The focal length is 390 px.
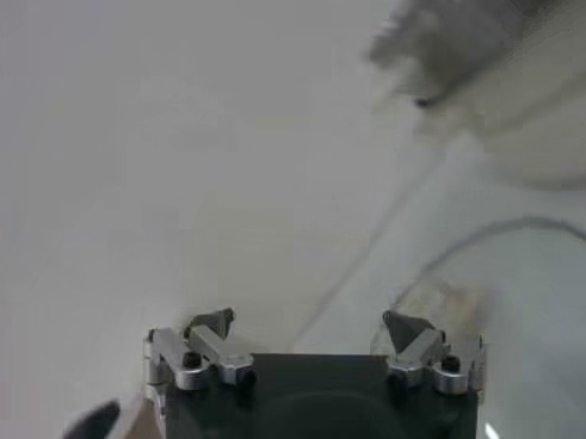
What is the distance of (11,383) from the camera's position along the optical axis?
73.3cm

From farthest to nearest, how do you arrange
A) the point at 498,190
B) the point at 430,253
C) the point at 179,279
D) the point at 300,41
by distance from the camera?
the point at 179,279 → the point at 300,41 → the point at 430,253 → the point at 498,190

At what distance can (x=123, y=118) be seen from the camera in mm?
646

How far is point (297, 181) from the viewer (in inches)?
26.98

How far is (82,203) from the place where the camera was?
0.671m

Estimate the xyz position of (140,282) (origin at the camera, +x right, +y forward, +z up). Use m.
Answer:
(-0.275, 0.707, -0.113)

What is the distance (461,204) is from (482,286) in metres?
0.140

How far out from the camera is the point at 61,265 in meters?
0.692

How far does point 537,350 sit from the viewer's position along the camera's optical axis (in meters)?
0.283

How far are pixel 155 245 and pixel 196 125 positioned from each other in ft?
0.723

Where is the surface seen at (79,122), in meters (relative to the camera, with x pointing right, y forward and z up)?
(-0.351, 0.644, 0.160)

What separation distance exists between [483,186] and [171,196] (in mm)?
486

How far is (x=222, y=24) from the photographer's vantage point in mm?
626

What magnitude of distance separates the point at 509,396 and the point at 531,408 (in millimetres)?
19

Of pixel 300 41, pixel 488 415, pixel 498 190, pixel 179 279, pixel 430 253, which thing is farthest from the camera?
pixel 179 279

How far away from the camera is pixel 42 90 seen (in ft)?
2.078

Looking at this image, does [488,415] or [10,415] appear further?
[10,415]

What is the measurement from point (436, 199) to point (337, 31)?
1.053 feet

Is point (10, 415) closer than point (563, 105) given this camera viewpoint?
No

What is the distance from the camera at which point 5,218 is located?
0.669m

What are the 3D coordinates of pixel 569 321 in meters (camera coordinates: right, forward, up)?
(0.196, 0.274, -0.072)

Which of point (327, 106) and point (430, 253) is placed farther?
point (327, 106)

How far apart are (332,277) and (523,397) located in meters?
0.460
